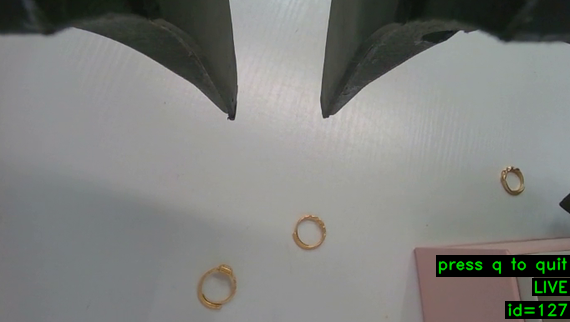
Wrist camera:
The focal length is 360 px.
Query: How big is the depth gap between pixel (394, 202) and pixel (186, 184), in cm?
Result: 3.5
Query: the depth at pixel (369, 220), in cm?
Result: 24.8
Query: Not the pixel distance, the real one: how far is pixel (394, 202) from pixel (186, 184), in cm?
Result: 14.2
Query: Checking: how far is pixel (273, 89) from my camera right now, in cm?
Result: 25.0
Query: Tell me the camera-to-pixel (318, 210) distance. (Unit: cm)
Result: 24.0
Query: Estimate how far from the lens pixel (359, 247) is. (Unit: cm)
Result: 24.2
